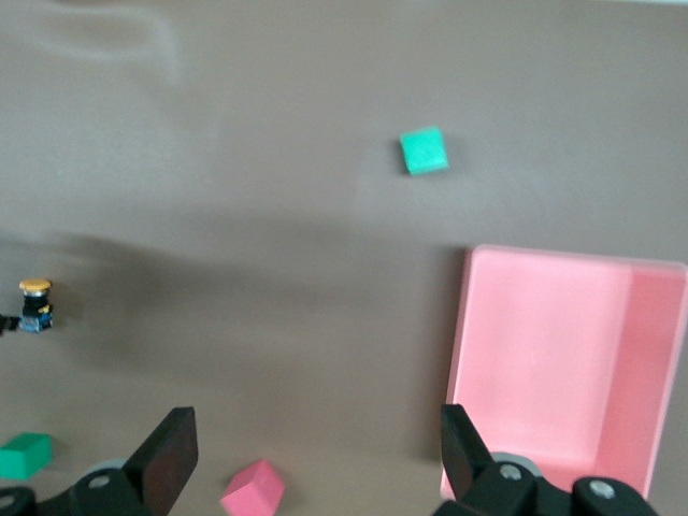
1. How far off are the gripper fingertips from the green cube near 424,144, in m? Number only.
0.432
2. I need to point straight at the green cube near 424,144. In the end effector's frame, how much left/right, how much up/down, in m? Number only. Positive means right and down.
[0.113, -0.162]
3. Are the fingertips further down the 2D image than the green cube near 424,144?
yes
